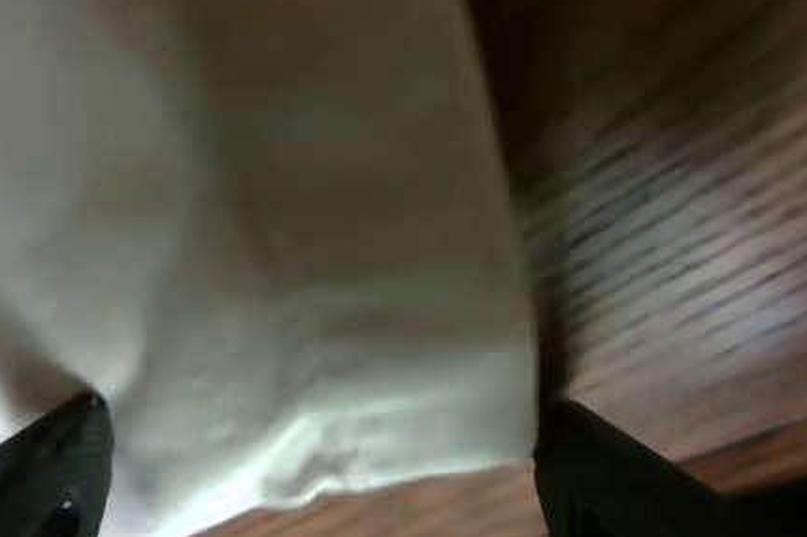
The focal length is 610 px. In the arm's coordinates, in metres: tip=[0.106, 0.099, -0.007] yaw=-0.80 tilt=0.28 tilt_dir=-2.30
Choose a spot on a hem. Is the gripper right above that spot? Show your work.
Hem: at (419, 447)
Where the gripper would land: (321, 414)
Offset right in the image ≈ 0.016 m
Offset up in the image ≈ -0.008 m
Image right, in the arm's axes = (cos(yaw), sin(yaw)) = (cos(-0.80), sin(-0.80)) = (0.697, -0.717)
Image up, in the arm's axes = (-sin(yaw), cos(yaw)) = (0.717, 0.697)
Move = offset right × image right + offset up × image up = 0.016 × (0.697, -0.717) + (-0.008) × (0.717, 0.697) = (0.005, -0.017) m
Goal = tip + move = (0.106, 0.099) + (0.005, -0.017) = (0.111, 0.082) m
Length of the move = √(0.005² + (-0.017)²) = 0.018 m
Lined up (within 0.02 m)? 0.018 < 0.02, so yes
